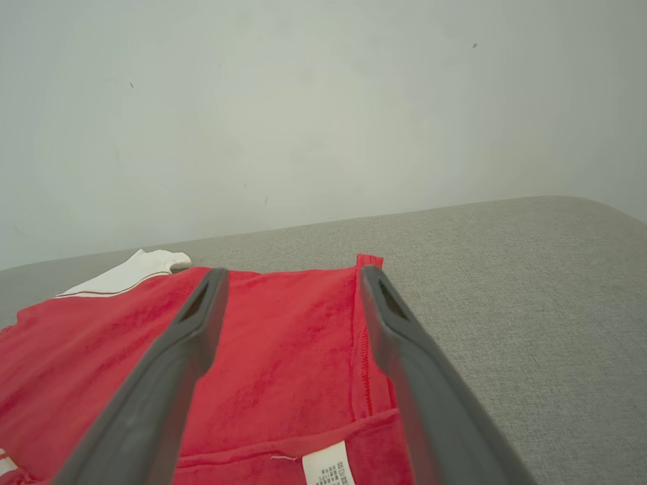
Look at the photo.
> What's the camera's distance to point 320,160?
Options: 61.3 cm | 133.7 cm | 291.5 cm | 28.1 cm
61.3 cm
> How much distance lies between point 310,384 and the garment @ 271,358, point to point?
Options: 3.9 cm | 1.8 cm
3.9 cm
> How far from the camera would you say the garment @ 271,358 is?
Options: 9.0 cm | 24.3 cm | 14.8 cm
24.3 cm
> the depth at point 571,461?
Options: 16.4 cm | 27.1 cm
16.4 cm
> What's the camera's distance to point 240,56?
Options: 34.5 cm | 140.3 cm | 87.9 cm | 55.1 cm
55.1 cm
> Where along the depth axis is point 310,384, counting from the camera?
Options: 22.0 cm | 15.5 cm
22.0 cm
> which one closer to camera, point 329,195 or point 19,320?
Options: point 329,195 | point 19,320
point 19,320
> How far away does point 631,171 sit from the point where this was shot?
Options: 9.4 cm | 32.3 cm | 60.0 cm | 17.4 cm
60.0 cm
